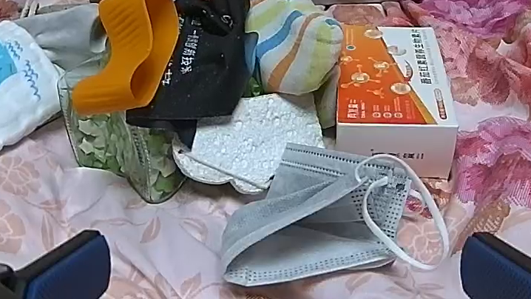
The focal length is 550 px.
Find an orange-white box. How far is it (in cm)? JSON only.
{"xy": [390, 101], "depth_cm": 34.4}
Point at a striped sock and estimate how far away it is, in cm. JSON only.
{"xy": [294, 44], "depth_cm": 35.3}
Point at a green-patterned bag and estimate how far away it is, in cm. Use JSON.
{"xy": [117, 142], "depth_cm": 35.6}
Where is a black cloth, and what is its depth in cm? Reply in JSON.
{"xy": [205, 64], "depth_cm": 33.3}
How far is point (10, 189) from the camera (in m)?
0.320
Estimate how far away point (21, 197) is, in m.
0.319
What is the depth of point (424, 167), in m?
0.339
